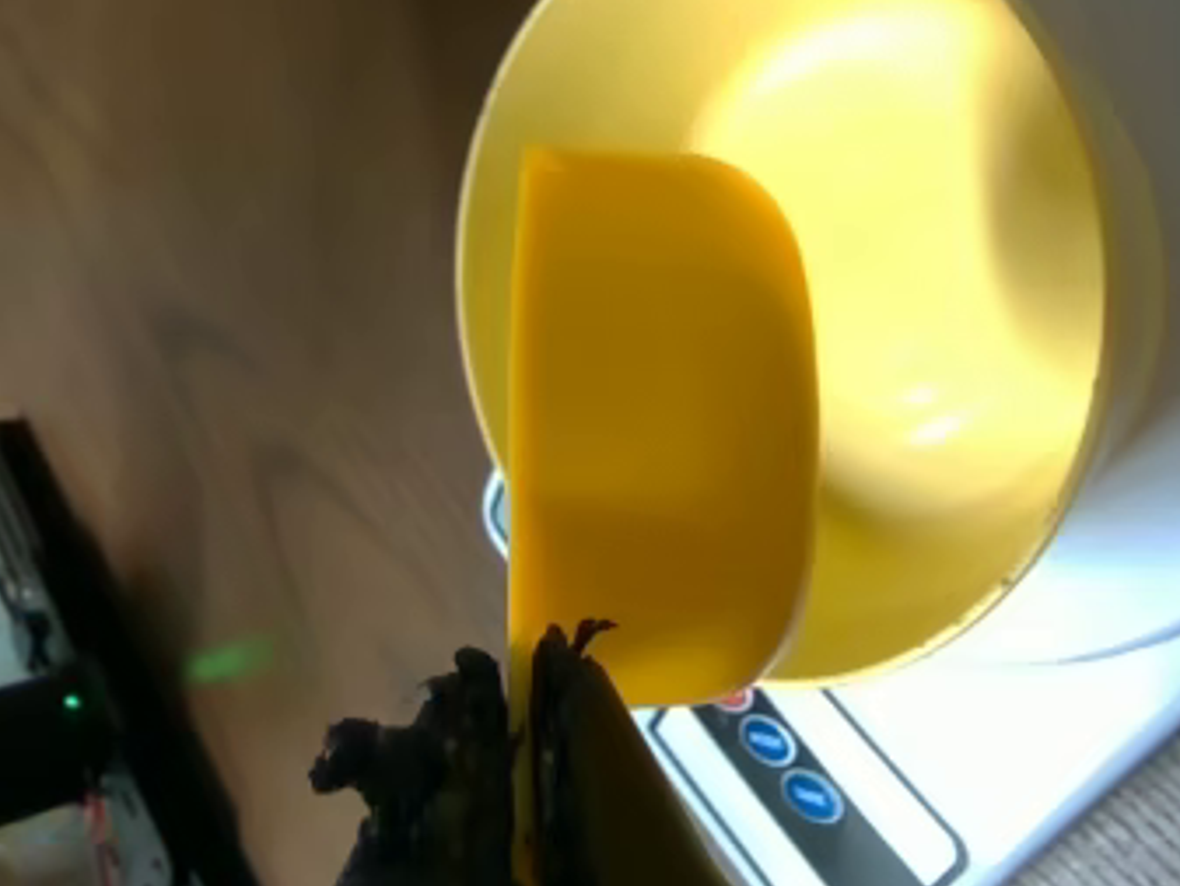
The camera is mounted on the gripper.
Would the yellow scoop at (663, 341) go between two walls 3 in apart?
Yes
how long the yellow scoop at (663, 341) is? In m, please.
The estimated length of the yellow scoop at (663, 341) is 0.057 m.
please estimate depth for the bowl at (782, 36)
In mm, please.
In camera coordinates, the bowl at (782, 36) has a depth of 193 mm.
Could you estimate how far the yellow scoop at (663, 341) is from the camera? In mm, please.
The distance from the camera to the yellow scoop at (663, 341) is 116 mm.
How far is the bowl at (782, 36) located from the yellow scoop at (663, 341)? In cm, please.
The straight-line distance between the bowl at (782, 36) and the yellow scoop at (663, 341) is 9.8 cm.
